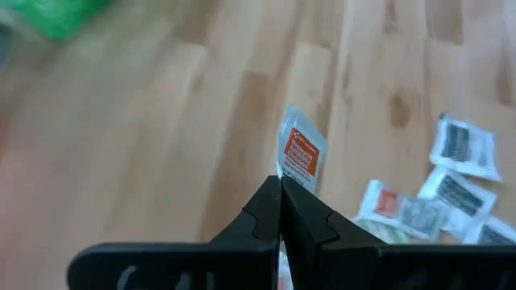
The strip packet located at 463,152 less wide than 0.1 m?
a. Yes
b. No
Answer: a
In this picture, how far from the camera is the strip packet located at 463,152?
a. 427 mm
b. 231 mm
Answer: b
